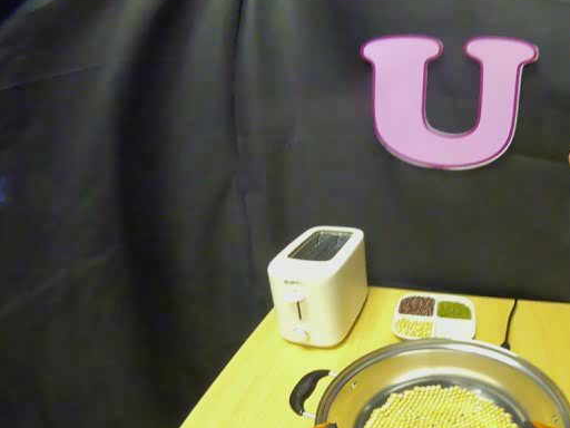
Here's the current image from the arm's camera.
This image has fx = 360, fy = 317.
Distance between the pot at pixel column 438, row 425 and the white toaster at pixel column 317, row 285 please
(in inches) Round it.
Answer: The distance is about 10 inches.
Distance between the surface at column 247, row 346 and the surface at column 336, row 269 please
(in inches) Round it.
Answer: The distance is about 8 inches.
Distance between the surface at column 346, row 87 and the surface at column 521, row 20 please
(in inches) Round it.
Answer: The distance is about 13 inches.
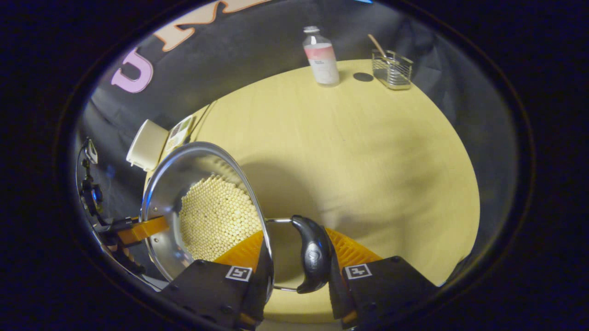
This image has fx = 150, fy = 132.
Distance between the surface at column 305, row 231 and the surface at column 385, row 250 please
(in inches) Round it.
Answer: The distance is about 6 inches.
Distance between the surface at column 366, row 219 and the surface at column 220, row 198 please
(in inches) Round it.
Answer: The distance is about 9 inches.
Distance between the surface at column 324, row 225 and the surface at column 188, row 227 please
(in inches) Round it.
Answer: The distance is about 9 inches.
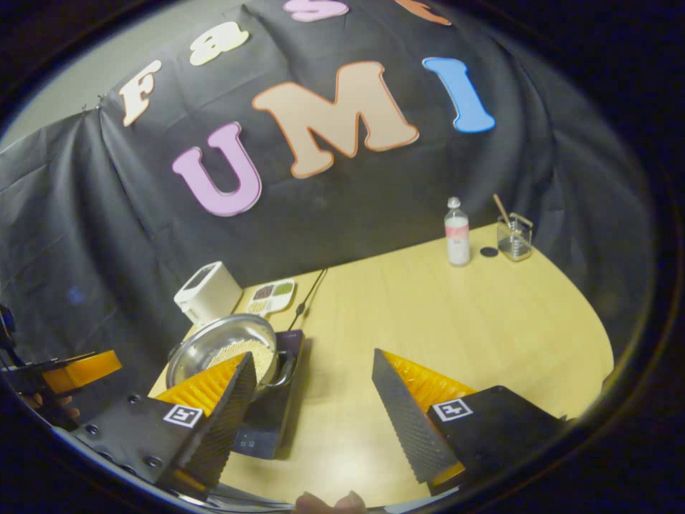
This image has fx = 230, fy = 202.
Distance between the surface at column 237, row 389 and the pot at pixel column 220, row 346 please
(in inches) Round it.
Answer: The distance is about 15 inches.
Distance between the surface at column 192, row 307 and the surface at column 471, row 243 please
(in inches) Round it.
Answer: The distance is about 34 inches.
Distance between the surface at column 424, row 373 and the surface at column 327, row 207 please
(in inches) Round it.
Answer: The distance is about 23 inches.
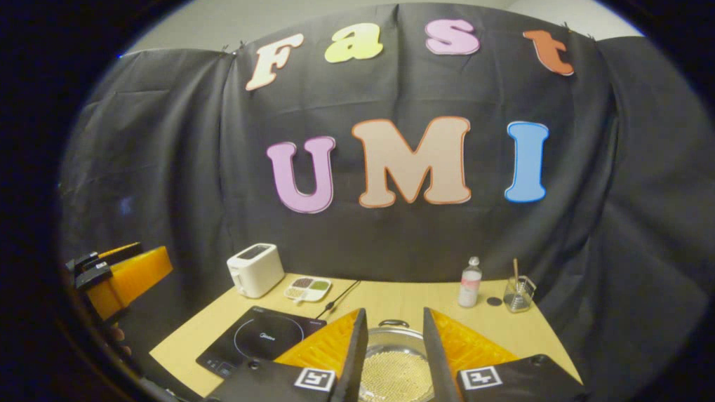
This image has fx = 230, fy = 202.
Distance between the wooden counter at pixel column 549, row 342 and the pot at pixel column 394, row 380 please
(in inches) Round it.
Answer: The distance is about 17 inches.
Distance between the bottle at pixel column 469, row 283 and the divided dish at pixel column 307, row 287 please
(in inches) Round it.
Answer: The distance is about 22 inches.
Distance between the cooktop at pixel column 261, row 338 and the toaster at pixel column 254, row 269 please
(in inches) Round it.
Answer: The distance is about 12 inches.
